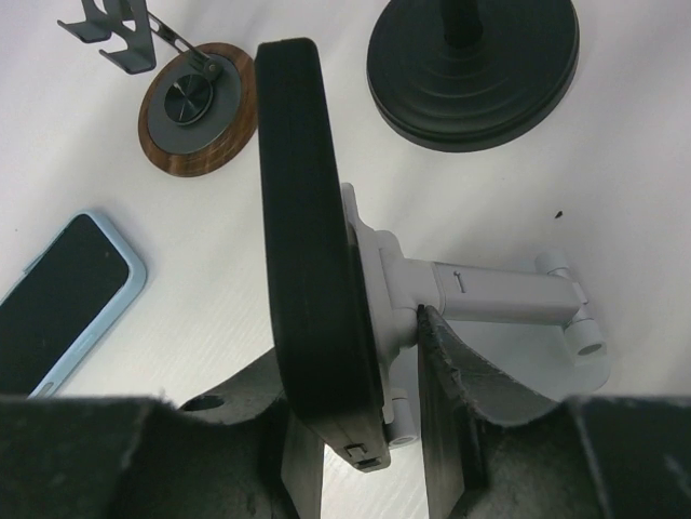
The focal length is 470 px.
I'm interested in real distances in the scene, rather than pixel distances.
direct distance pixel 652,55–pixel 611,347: 0.144m
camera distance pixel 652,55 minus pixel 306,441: 0.133m
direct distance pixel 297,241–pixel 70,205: 0.317m
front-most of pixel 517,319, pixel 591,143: Pixel 517,319
